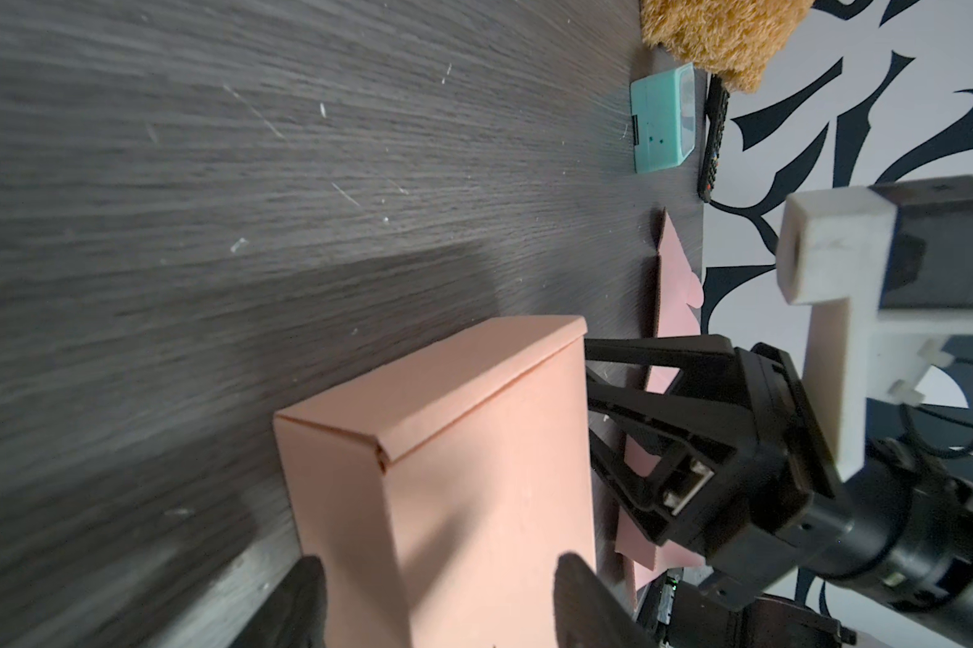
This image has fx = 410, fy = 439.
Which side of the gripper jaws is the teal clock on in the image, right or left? Right.
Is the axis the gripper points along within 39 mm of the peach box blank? Yes.
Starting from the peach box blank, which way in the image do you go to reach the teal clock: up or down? Up.
